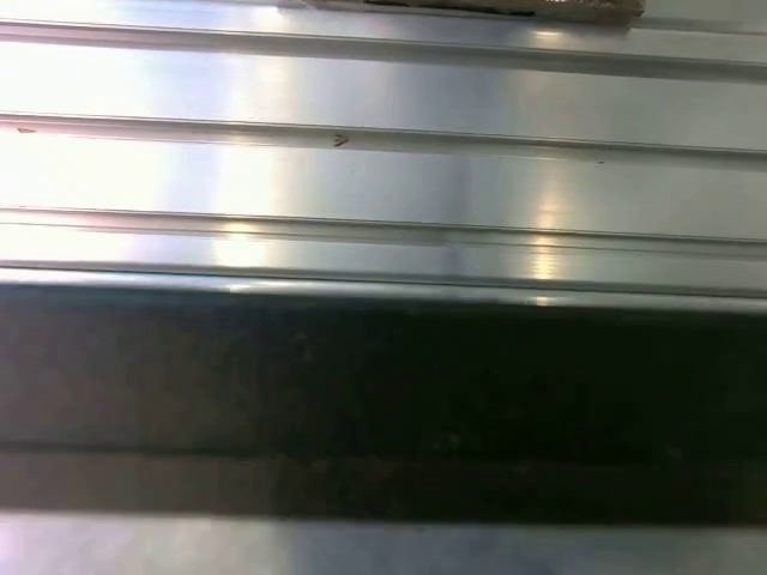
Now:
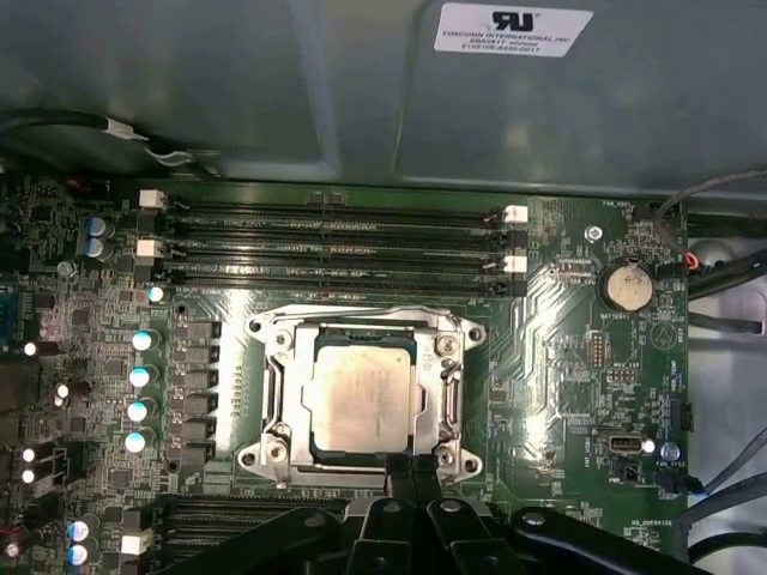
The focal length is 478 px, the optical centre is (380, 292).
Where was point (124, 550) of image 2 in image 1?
out of view
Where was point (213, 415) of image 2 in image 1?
out of view
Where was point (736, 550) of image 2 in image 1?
out of view
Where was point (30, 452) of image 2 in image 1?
out of view
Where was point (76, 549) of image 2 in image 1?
out of view
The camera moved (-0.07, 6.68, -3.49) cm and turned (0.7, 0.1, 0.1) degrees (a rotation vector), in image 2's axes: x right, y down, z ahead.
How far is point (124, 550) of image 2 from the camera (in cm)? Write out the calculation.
Same point in image 1: out of view, so can't triangulate
Depth ≈ 17.8 cm
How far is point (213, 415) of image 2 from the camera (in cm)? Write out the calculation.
Same point in image 1: out of view, so can't triangulate
Depth ≈ 19.9 cm
